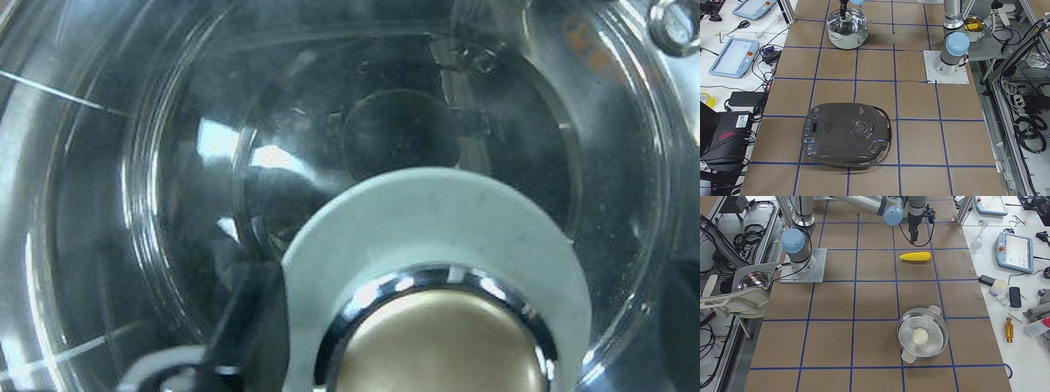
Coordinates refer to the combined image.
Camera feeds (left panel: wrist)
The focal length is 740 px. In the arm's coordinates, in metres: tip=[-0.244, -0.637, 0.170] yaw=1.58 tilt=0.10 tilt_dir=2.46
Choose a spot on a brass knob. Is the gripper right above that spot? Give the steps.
Brass knob: pixel (439, 374)
Spot straight below the gripper: (473, 295)
Gap right in the image ≈ -0.010 m
Gap up in the image ≈ -0.002 m
Image right, in the arm's axes = (cos(yaw), sin(yaw)) = (cos(1.58), sin(1.58)) = (-0.009, 1.000)
Image up, in the arm's axes = (-sin(yaw), cos(yaw)) = (-1.000, -0.009)
Move = gap right * image right + gap up * image up = -0.010 * (-0.009, 1.000) + (-0.002) * (-1.000, -0.009) = (0.002, -0.010) m
Goal = tip + move = (-0.244, -0.637) + (0.002, -0.010) = (-0.242, -0.647) m
Length of the move = sqrt(0.002^2 + (-0.010)^2) = 0.010 m
Lined up (within 0.02 m)? 0.010 < 0.02, so yes
